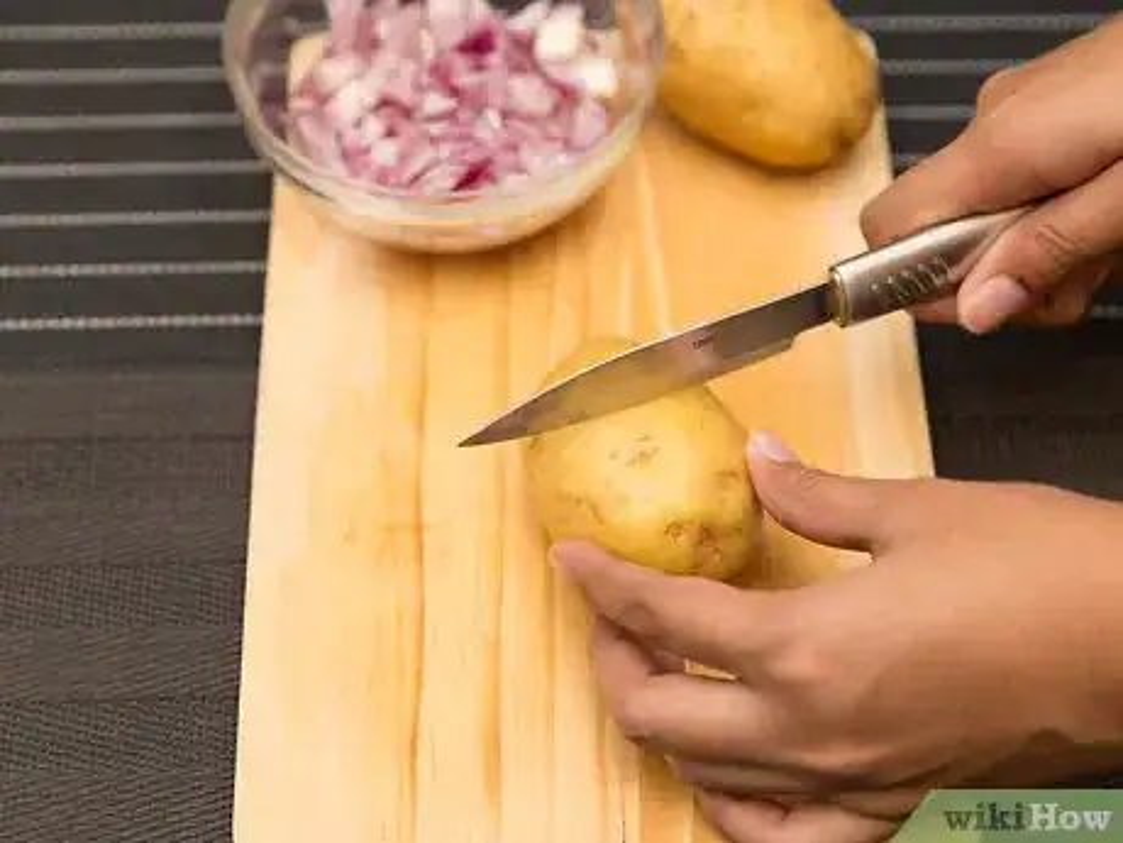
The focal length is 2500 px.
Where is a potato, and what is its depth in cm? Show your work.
Location: (648, 480)
Opposite edges: (543, 433), (758, 531)
Apparent size = √((758 - 543)² + (531 - 433)²) = 236 px
True size ≈ 6.9 cm
Depth = focal length × true size / apparent size = 2500 × 6.9 / 236 = 73.1 cm
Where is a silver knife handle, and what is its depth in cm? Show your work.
Location: (914, 267)
Opposite edges: (836, 306), (1029, 208)
Apparent size = √((1029 - 836)² + (306 - 208)²) = 216 px
True size ≈ 6.4 cm
Depth = focal length × true size / apparent size = 2500 × 6.4 / 216 = 74.1 cm
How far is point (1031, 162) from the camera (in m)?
0.74
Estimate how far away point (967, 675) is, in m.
0.67
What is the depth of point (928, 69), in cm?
93.1
